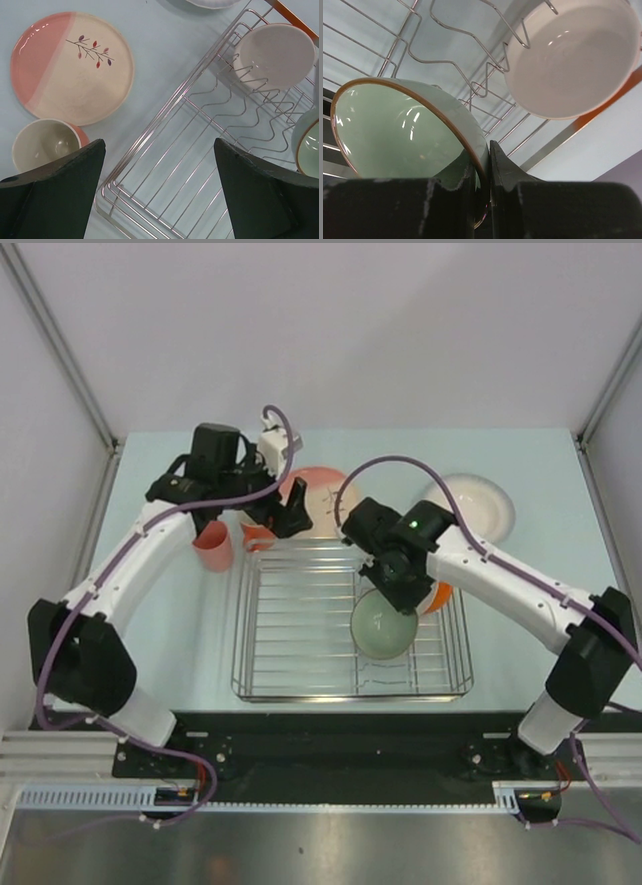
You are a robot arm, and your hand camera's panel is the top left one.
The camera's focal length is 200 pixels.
[INFO] jaw tip to the pink-and-cream plate @ x=72, y=67 distance: 28 centimetres
[INFO] claw tip to the orange mug @ x=46, y=144 distance: 24 centimetres
